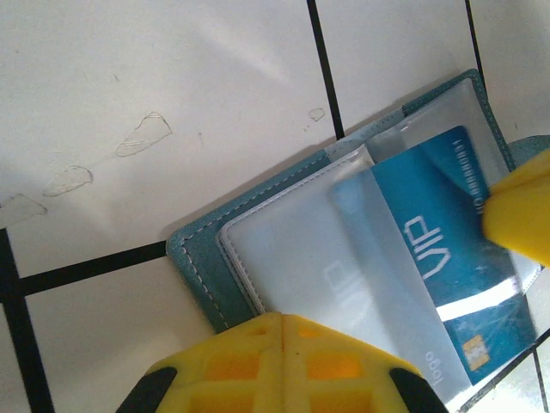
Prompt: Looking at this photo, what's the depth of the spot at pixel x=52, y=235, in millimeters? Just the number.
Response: 75

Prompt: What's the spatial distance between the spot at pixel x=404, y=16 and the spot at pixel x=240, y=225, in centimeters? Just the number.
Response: 11.6

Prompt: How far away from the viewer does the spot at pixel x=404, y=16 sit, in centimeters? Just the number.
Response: 14.1

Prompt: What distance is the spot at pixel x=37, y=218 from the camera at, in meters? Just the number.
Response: 0.074

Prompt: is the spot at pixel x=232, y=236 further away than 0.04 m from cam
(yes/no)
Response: yes

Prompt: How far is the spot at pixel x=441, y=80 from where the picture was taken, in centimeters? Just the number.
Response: 15.0

